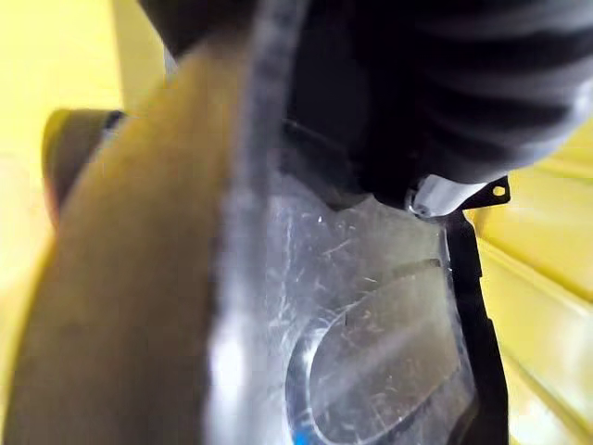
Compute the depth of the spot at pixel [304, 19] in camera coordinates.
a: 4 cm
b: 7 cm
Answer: b: 7 cm
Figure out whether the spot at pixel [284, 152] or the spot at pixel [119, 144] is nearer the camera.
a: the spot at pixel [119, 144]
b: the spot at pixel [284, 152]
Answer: a: the spot at pixel [119, 144]
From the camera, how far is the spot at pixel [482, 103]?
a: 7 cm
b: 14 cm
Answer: a: 7 cm
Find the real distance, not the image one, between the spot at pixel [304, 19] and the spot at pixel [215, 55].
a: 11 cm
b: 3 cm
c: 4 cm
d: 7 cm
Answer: b: 3 cm
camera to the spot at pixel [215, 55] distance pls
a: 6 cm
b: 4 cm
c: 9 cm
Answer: a: 6 cm
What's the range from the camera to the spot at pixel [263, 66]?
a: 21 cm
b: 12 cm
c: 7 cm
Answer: c: 7 cm
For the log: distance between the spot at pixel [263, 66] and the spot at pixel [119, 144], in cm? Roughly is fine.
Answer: 4 cm
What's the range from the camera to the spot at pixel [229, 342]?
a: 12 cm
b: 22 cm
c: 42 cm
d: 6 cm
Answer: d: 6 cm
